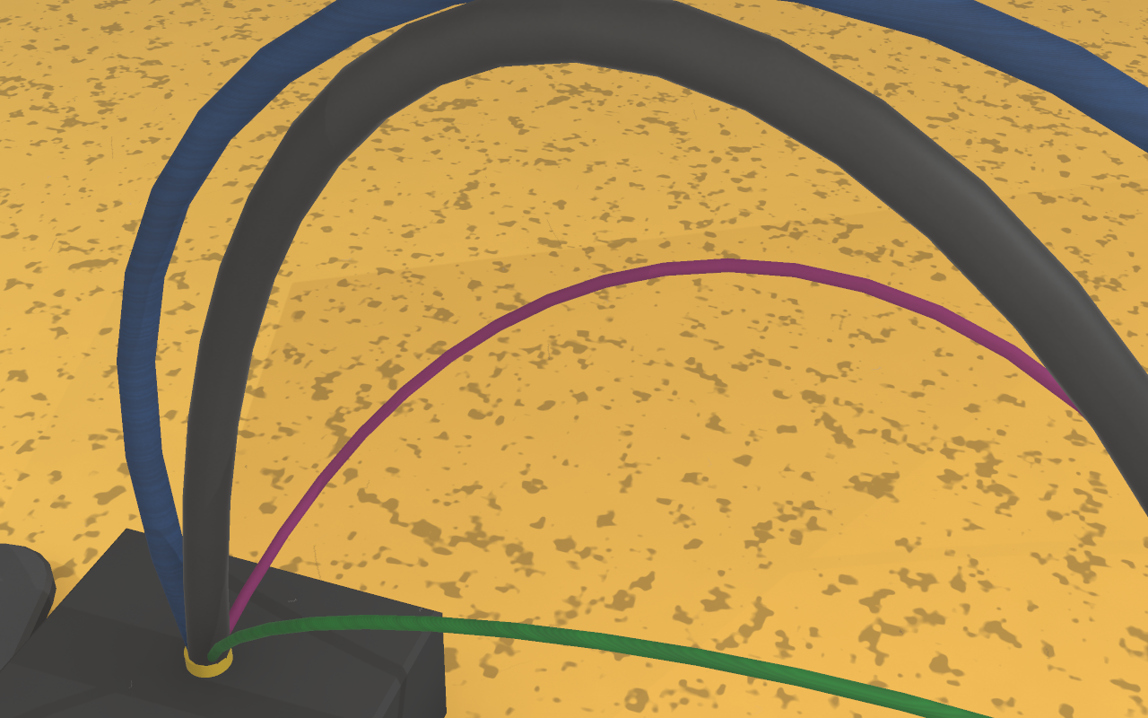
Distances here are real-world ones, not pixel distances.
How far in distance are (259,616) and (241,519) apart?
12.4 cm

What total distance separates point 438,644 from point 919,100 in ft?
1.950

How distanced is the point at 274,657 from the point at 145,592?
5.5 cm

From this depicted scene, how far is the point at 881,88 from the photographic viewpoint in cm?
93.7

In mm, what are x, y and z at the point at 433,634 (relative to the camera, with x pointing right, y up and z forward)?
(-46, -91, 462)

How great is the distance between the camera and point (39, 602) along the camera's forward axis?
52.4 cm

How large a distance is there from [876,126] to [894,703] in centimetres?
10.8

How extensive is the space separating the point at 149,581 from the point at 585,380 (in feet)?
0.819

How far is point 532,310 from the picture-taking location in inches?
16.36

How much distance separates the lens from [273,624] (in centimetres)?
36.1

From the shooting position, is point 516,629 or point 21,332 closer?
point 516,629

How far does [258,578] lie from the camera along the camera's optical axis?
449mm

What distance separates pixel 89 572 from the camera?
474mm

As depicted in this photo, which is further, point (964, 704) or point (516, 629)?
point (964, 704)

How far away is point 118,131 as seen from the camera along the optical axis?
85.9 cm

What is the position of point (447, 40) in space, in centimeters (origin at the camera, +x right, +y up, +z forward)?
(-2.3, 5.8, 25.6)

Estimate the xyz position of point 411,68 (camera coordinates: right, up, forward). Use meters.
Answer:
(-0.031, 0.055, 0.263)

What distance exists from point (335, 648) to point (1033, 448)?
339 mm

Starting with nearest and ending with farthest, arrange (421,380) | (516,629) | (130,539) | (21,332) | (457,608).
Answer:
(516,629)
(421,380)
(130,539)
(457,608)
(21,332)

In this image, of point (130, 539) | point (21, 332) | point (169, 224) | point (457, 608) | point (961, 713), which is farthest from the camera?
point (21, 332)

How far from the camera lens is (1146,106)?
0.272 metres

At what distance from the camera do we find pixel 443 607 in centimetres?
54.0

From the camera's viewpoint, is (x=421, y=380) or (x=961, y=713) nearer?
(x=961, y=713)
